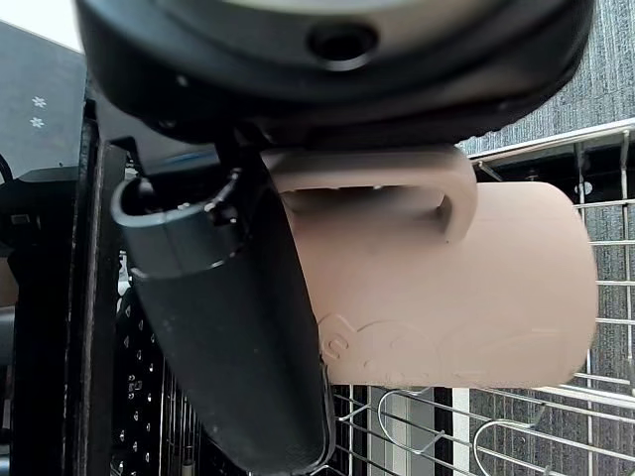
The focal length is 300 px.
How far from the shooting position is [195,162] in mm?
51

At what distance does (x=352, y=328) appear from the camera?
3.89 inches

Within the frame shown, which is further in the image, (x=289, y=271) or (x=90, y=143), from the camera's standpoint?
(x=90, y=143)

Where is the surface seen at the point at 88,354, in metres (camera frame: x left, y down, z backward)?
(0.109, 0.050, -0.143)

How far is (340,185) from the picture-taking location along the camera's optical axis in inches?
2.67

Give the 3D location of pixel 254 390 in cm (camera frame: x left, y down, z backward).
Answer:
(1.3, 2.8, -6.0)

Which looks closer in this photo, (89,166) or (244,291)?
(244,291)

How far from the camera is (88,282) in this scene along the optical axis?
14.2 centimetres

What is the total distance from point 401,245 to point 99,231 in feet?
0.461

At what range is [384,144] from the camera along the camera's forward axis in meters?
0.063

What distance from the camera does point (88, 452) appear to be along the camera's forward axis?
14.2 centimetres

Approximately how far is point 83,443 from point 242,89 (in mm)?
181

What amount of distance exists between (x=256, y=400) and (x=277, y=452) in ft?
0.070

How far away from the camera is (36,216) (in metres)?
0.125

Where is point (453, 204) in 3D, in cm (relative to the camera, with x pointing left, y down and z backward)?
(-3.5, -1.1, -7.7)

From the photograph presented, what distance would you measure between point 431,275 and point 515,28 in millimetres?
71

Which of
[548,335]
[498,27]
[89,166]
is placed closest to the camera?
[498,27]

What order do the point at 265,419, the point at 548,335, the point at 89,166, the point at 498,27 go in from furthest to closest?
1. the point at 89,166
2. the point at 548,335
3. the point at 265,419
4. the point at 498,27

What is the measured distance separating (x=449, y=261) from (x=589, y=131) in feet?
0.595

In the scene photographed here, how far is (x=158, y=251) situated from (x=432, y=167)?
0.055 meters

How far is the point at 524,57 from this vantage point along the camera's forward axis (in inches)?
1.71

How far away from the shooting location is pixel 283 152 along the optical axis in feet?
0.219

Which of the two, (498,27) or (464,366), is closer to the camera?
(498,27)
